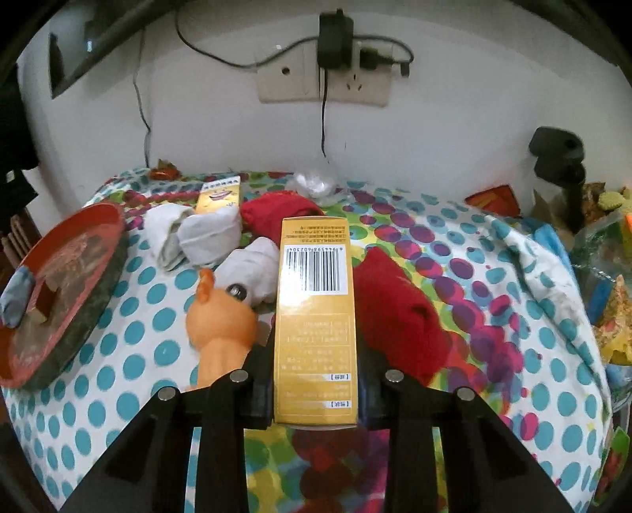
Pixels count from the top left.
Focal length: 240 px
### Which side of the wall socket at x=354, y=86, right or left in the camera view, faces away from the orange plush toy?
right

### To widen the gap between the orange plush toy and the wall socket by moving only the wall socket, should it be shoved right or left in the image?
right

### To get the wall socket sharp after focusing on the orange plush toy, would the focus have to move farther out?
yes

